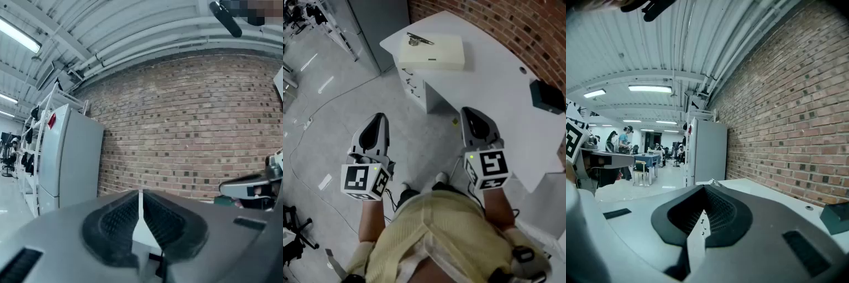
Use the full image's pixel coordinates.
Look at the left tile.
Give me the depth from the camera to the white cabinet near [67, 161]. 81.1 centimetres.
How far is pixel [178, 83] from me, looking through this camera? 104.9 centimetres.
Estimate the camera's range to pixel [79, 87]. 197.9 centimetres.
